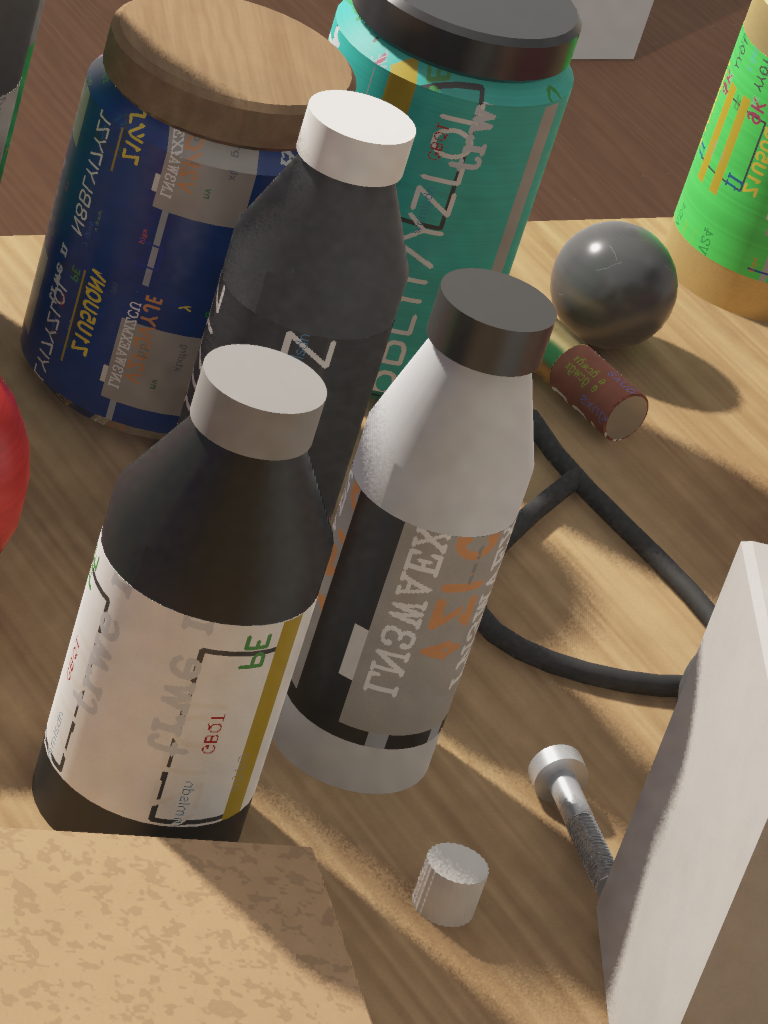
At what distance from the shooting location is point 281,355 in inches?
31.64

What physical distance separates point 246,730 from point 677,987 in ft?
0.403

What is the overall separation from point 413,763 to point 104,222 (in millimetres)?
193

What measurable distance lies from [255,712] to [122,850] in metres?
0.047

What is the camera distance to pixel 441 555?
0.848 metres

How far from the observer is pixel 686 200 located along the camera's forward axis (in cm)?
119.5

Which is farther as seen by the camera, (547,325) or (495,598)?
(495,598)

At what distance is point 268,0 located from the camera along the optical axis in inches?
143.90

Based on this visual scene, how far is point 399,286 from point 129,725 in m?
0.172

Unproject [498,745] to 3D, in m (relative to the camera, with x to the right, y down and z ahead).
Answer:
(0.031, 0.064, 0.923)

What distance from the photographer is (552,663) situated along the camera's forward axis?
95.7cm

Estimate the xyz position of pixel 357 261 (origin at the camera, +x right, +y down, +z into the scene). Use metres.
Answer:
(-0.007, -0.067, 0.911)

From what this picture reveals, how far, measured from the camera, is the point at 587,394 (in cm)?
108.3

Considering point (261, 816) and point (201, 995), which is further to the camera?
point (261, 816)

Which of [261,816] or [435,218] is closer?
[261,816]

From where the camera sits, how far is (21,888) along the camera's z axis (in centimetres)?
78.0

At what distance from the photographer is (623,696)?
962 millimetres
